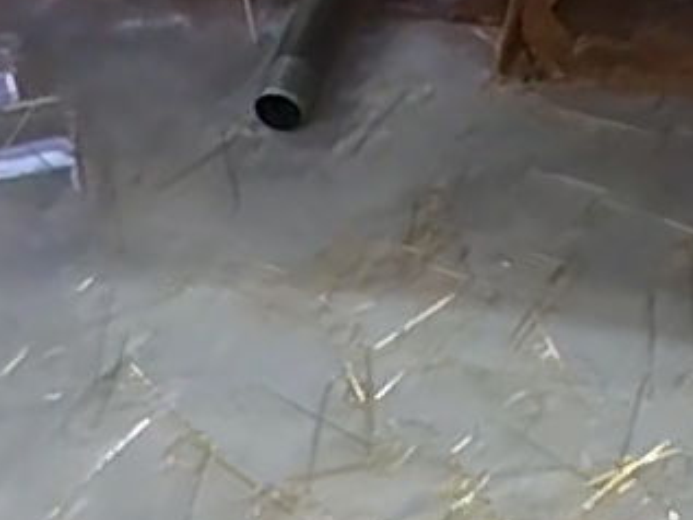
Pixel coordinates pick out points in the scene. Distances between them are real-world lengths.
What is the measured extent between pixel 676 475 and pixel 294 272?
16.8 cm

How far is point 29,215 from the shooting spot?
52.4cm

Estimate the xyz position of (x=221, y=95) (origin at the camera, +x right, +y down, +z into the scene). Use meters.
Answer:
(-0.060, -0.080, 0.594)

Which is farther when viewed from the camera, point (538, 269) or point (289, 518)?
point (538, 269)

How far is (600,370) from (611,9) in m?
0.24

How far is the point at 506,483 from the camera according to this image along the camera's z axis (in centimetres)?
42.5

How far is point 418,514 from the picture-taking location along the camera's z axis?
0.41 m

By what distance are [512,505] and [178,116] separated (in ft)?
0.86

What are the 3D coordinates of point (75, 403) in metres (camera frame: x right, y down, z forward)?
(-0.100, 0.053, 0.450)

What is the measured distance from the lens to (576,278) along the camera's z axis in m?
0.51

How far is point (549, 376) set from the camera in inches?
18.26

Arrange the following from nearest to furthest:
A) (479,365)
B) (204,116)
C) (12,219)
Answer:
(479,365), (12,219), (204,116)

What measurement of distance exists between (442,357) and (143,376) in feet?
0.37

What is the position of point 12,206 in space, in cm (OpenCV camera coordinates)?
(-14.5, -2.3, 52.8)

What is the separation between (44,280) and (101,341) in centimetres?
4.5

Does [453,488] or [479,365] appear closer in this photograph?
[453,488]

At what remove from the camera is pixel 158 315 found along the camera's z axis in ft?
1.59

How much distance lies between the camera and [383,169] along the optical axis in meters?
0.56

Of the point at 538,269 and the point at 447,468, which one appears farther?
the point at 538,269

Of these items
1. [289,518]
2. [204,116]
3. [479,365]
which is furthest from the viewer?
[204,116]

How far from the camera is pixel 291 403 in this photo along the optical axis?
452 mm

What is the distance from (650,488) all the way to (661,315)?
0.09 m

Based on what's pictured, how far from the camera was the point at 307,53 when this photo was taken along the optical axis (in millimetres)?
598
